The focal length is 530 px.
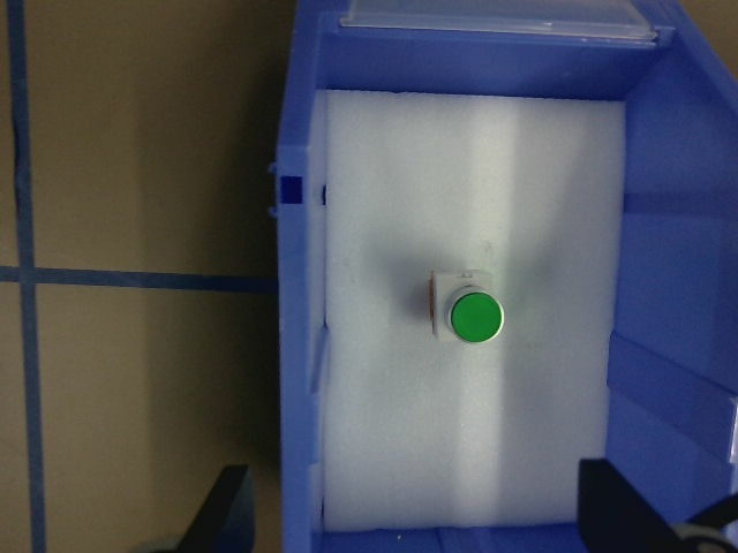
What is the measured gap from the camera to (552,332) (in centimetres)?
33.6

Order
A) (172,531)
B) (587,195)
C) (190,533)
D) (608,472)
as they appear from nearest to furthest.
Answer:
(190,533) < (608,472) < (587,195) < (172,531)

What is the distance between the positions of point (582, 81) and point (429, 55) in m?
0.091

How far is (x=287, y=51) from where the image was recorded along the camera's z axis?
0.322 m

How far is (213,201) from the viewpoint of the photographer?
0.333 meters

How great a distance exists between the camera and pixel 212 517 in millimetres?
117

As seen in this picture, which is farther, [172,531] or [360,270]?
[172,531]

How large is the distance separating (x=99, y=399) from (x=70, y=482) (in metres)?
0.063

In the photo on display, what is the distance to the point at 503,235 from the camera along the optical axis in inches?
12.85

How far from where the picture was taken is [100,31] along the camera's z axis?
1.035 feet

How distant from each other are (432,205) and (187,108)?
16.1 centimetres

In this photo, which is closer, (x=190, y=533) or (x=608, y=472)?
(x=190, y=533)

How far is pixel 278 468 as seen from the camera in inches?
14.18

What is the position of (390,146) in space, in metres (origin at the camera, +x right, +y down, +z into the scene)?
(0.010, -0.076, 0.316)

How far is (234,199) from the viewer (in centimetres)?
33.4

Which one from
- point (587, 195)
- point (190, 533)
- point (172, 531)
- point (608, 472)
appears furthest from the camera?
point (172, 531)

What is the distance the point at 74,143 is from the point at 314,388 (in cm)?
22.6

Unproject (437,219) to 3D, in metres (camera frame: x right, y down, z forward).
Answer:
(0.039, -0.034, 0.323)

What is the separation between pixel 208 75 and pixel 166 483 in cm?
26.7

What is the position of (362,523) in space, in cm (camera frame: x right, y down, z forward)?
(-0.7, 16.1, 34.6)

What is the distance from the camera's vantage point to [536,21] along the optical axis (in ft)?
0.860

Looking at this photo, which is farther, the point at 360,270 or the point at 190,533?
the point at 360,270

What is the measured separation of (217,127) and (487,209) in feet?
0.565
